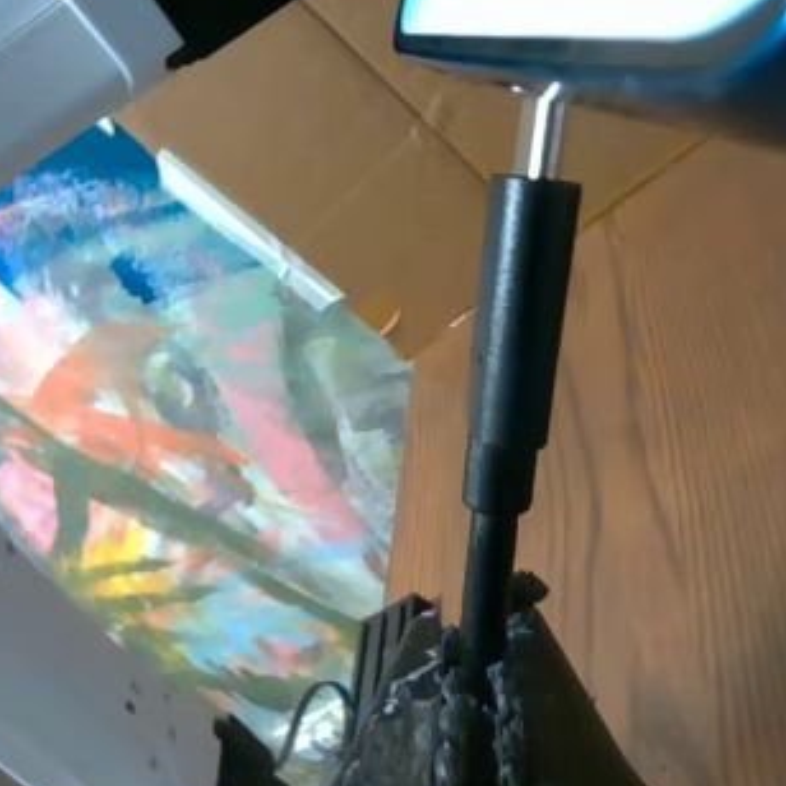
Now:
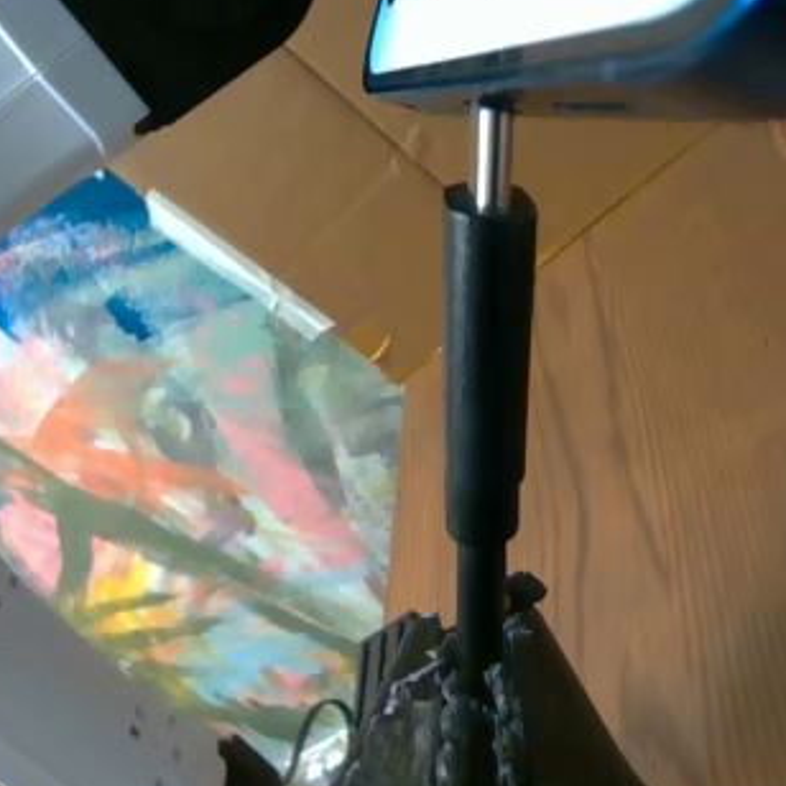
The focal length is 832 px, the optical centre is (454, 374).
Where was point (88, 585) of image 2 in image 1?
[83, 548]
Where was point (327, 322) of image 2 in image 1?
[337, 293]
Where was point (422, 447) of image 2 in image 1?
[429, 425]
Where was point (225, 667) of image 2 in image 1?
[218, 635]
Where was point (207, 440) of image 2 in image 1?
[210, 407]
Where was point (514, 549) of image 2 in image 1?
[525, 530]
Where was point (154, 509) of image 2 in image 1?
[152, 474]
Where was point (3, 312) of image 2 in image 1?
[7, 268]
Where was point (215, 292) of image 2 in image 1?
[224, 257]
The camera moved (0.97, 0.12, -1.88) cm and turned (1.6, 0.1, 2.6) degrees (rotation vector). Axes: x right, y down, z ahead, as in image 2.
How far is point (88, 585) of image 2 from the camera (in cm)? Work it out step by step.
In image 1: (83, 548)
Lens distortion: small
Corrected for the turn = (83, 548) rotated by (-1.6, -0.1, -2.6) degrees = (88, 589)
Disparity in y = 589 − 585 = 4 px, too small to triangulate
Depth by eye ≈ 122.8 cm
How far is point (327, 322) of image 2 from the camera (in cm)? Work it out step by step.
In image 1: (337, 293)
Lens distortion: small
Corrected for the turn = (337, 293) rotated by (-1.6, -0.1, -2.6) degrees = (333, 322)
Disparity in x = 333 − 327 = 6 px, too small to triangulate
Depth by eye ≈ 91.3 cm
